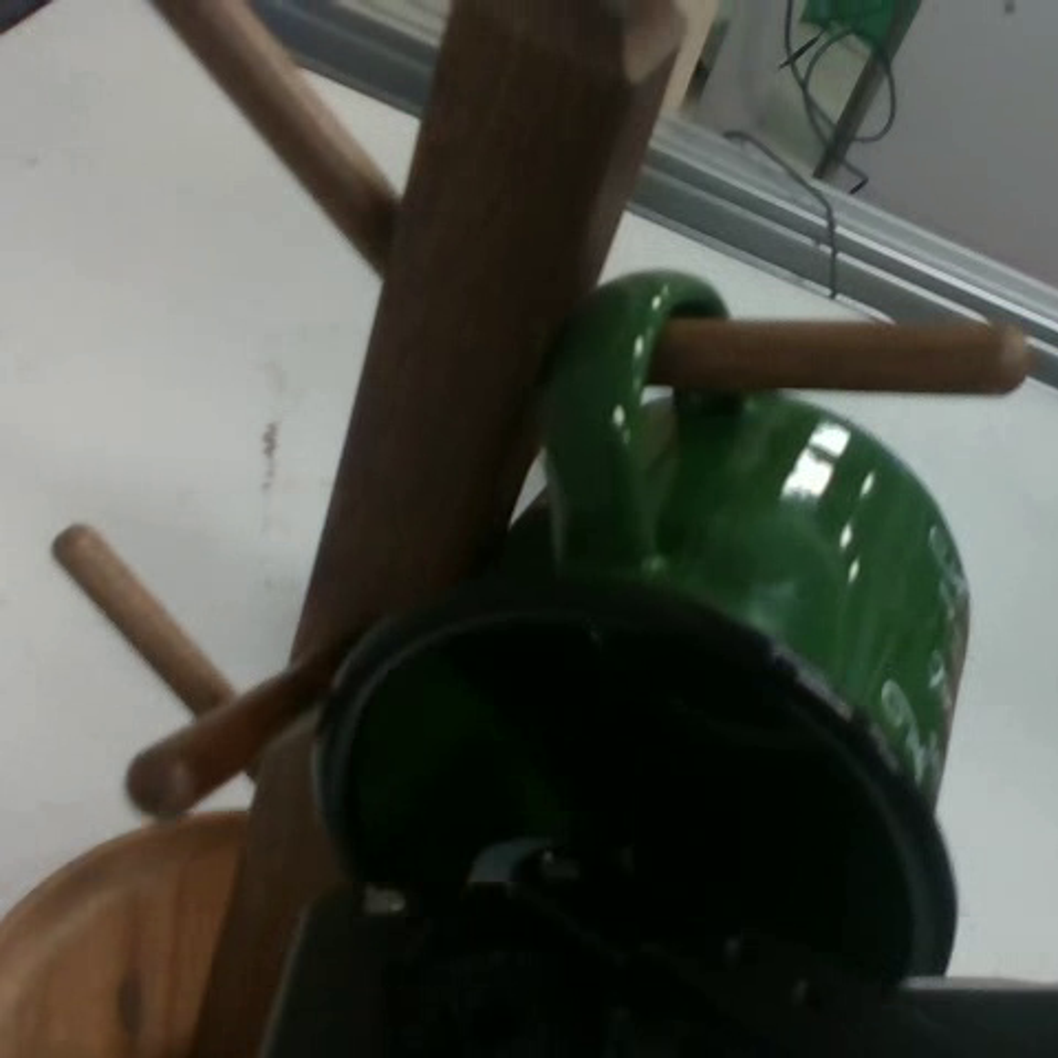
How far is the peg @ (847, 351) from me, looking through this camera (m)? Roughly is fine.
0.17 m.
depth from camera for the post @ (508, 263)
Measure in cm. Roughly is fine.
17 cm.
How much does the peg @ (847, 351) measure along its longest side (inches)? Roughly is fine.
2 in.
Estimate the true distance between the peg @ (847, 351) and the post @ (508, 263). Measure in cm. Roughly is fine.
4 cm.
